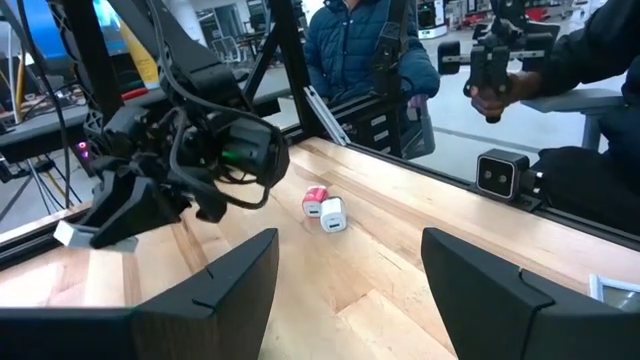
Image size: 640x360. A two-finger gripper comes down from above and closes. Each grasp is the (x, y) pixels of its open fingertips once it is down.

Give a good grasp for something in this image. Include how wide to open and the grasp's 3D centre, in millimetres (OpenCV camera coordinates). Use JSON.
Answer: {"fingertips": [[314, 221], [356, 216]], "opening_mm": 53, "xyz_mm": [15, 44, 399]}

